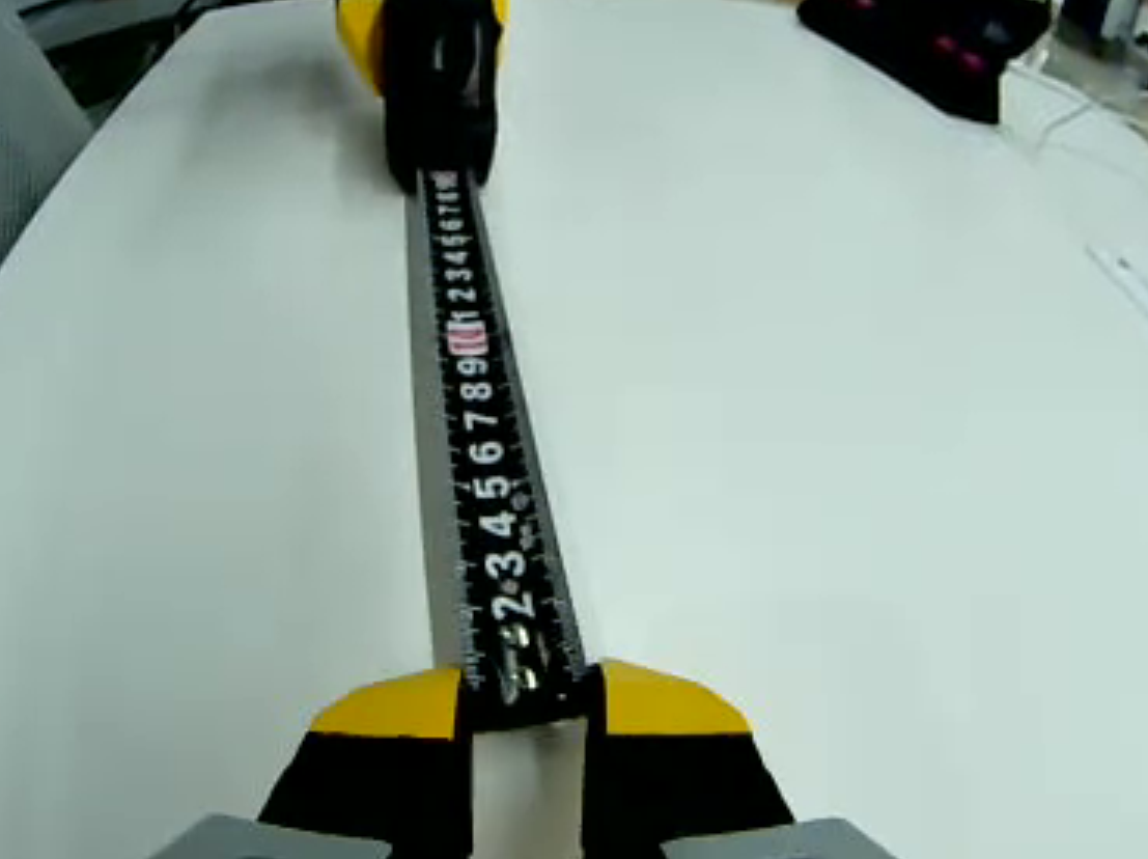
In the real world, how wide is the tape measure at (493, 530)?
2.9 centimeters.
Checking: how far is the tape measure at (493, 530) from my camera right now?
14.4 centimeters.
